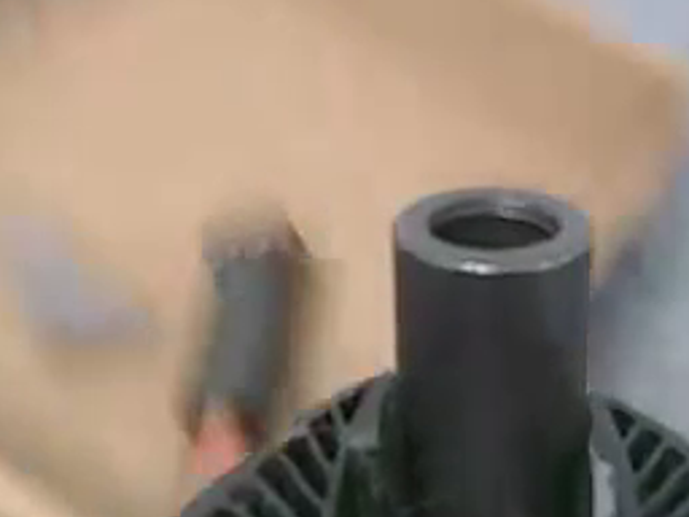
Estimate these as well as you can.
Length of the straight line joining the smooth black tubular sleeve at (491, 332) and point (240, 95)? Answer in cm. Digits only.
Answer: 21.6
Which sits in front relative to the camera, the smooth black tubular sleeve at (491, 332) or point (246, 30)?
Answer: smooth black tubular sleeve at (491, 332)
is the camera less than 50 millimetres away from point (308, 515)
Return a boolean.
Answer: false
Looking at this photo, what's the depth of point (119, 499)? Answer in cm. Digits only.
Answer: 24.2
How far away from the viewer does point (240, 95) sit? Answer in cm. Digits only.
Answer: 31.7
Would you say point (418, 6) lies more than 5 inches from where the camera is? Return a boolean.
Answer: true
